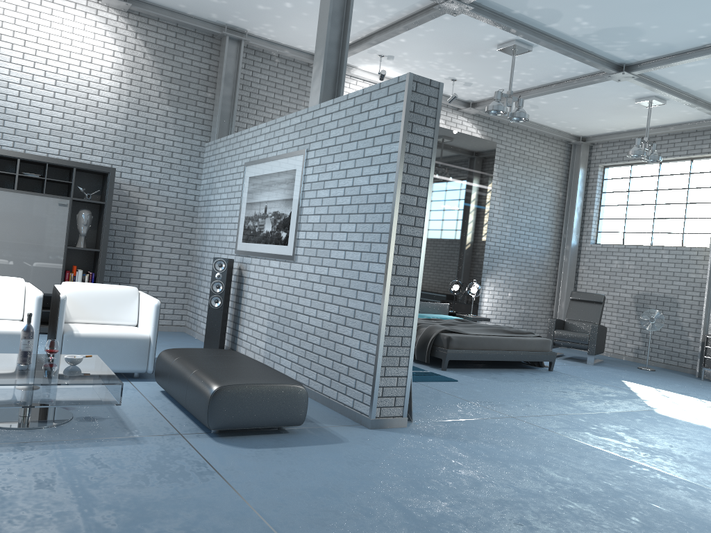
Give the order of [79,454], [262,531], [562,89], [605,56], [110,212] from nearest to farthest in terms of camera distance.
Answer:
[262,531]
[79,454]
[110,212]
[605,56]
[562,89]

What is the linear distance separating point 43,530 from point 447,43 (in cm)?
695

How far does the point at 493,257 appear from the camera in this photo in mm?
10939

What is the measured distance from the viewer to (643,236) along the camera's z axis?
35.5 ft

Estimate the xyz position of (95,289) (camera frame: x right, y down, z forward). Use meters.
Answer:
(-2.28, 0.20, 5.41)

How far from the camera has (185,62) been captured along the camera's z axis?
7912mm

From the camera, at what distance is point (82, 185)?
7.16 m

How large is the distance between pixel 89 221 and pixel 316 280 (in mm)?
3307

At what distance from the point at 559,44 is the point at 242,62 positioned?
13.3 feet

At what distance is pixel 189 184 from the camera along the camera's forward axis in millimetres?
8035

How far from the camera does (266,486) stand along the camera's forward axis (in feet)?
9.87

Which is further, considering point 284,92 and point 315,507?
point 284,92

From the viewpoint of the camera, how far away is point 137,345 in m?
4.97

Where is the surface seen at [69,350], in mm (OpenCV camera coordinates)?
(-2199, 642, 4728)

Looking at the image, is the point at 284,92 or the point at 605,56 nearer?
the point at 605,56

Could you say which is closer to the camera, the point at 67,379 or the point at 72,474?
the point at 72,474

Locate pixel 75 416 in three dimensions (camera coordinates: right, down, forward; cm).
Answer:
(-174, 93, 383)

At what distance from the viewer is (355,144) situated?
4819mm

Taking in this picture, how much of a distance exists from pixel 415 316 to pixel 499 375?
10.9 ft

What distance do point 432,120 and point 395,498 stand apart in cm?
261

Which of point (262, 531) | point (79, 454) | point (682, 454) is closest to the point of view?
point (262, 531)

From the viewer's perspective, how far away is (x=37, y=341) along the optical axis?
183 inches

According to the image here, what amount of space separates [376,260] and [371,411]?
107cm
